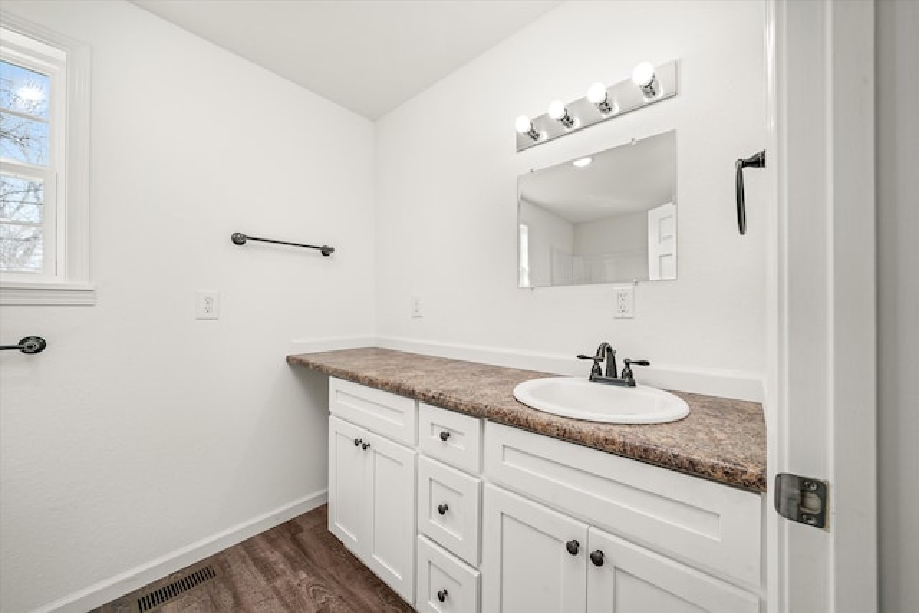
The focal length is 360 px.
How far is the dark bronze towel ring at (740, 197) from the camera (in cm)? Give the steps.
Opposite edges: (745, 158), (745, 234)
Real size ≈ 19.1 cm
Size in the image = 234 - 158 = 76 px
Depth = focal length * real size / size in the image = 360 * 19.1 / 76 = 90.5 cm
